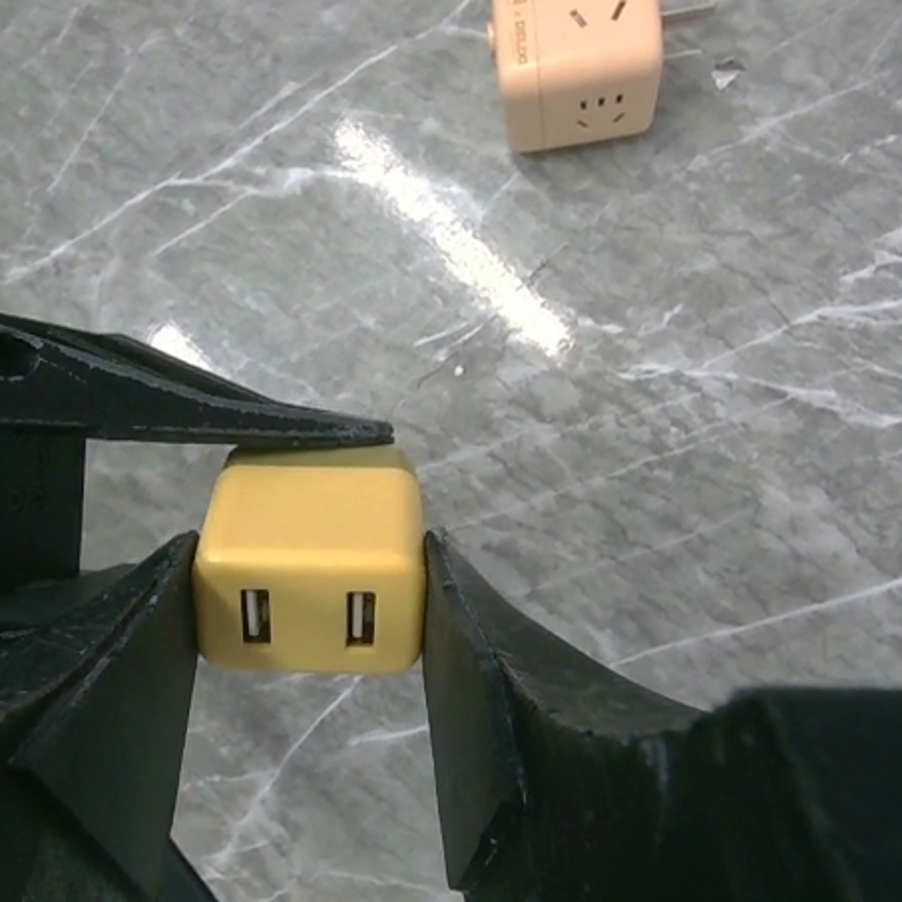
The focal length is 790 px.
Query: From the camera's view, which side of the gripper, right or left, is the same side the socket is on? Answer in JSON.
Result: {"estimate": "right"}
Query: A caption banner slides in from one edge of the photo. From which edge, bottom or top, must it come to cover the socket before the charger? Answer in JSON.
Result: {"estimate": "top"}
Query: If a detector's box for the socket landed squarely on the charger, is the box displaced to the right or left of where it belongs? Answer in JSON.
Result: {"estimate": "left"}
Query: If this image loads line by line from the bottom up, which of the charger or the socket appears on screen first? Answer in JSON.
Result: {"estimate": "the charger"}
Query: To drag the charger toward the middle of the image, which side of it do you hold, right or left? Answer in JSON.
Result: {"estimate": "right"}
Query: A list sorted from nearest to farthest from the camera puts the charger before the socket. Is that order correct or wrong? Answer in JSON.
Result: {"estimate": "correct"}
